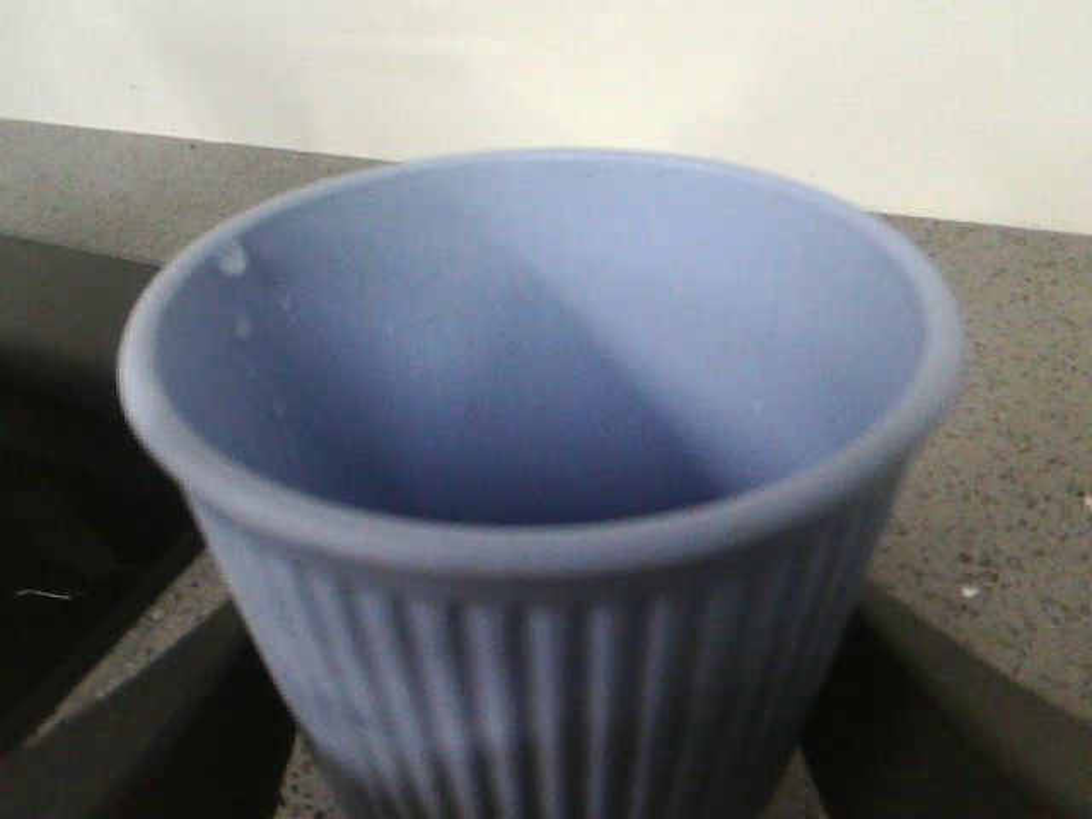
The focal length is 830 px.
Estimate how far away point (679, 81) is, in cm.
30.8
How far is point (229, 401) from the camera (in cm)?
9.1
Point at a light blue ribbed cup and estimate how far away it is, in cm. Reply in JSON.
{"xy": [536, 435], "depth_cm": 12.9}
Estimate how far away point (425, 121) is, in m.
0.369
